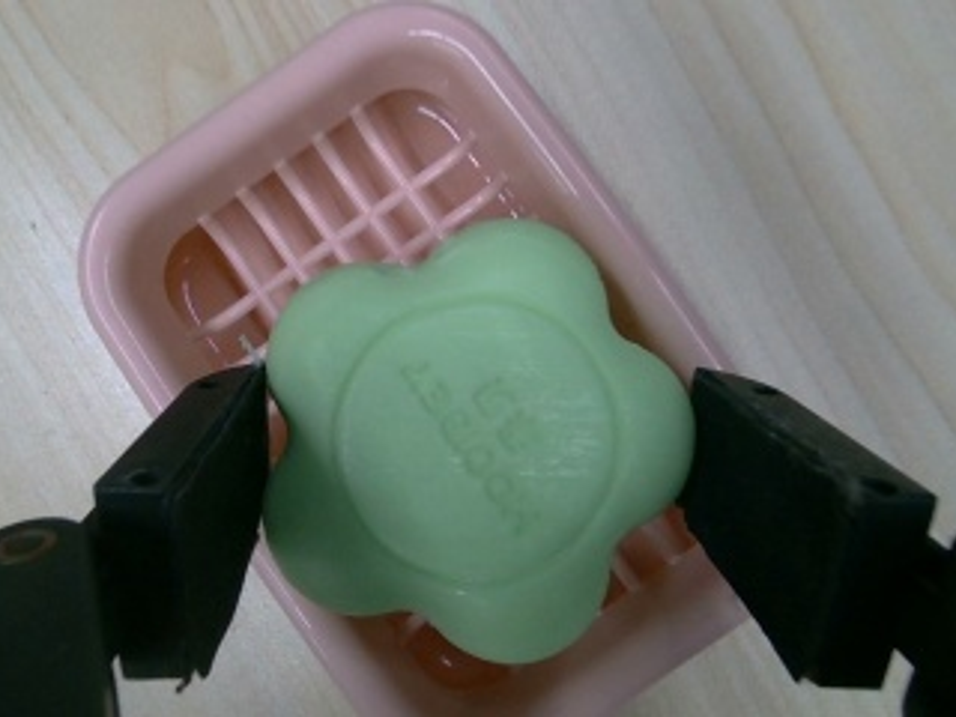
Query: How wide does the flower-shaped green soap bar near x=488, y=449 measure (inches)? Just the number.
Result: 1.9
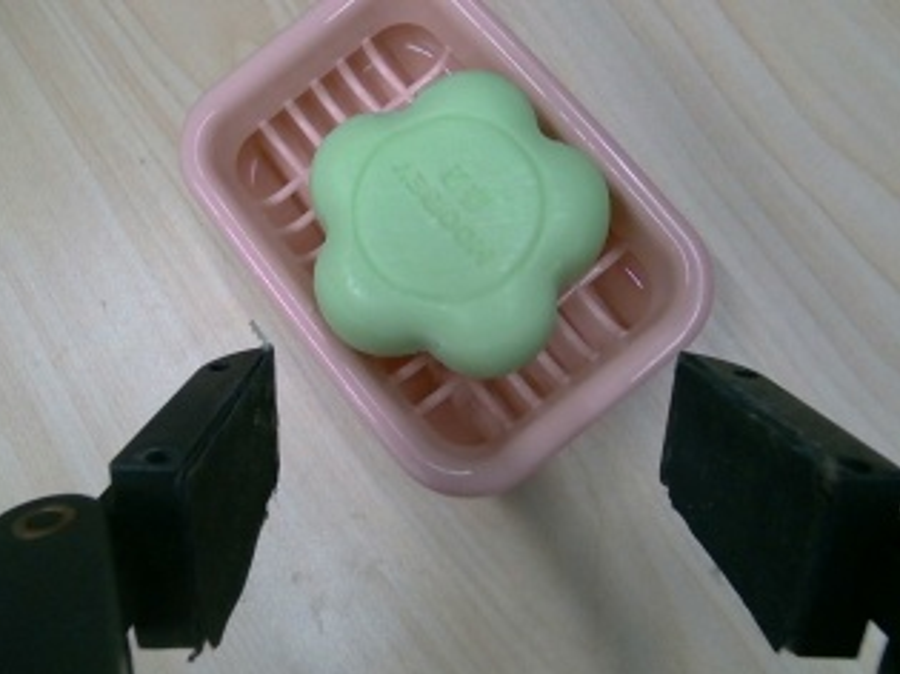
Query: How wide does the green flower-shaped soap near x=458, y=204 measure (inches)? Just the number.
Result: 2.3
